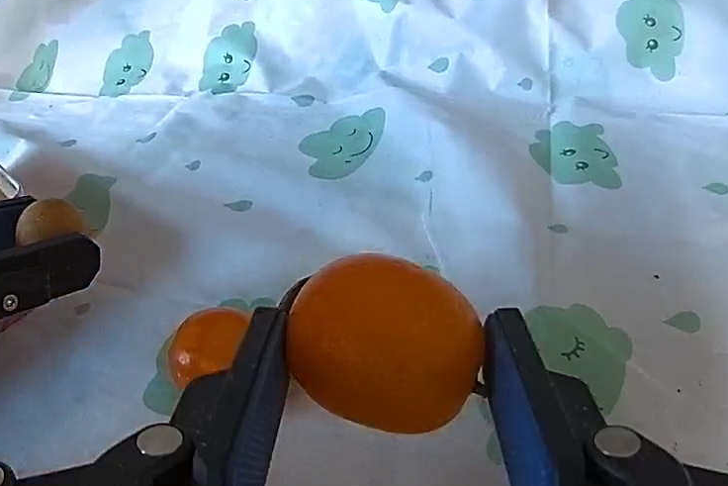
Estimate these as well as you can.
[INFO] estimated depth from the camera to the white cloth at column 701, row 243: 23 centimeters
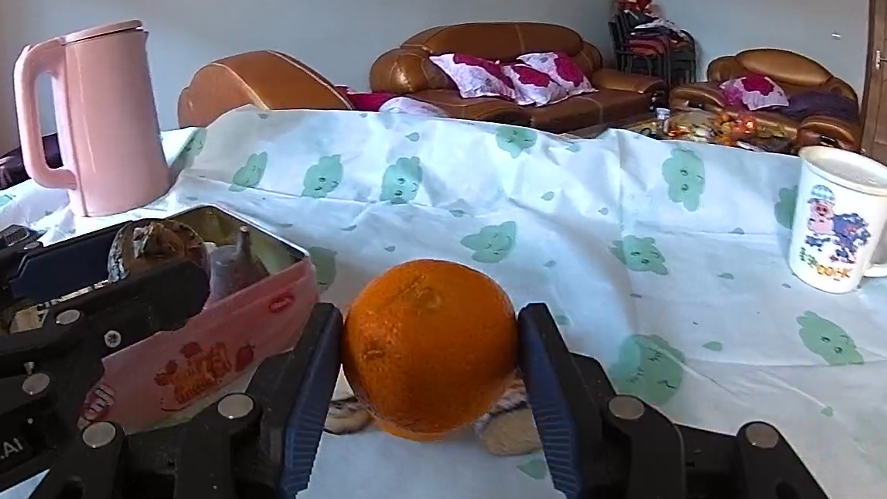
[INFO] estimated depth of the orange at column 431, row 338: 10 centimeters
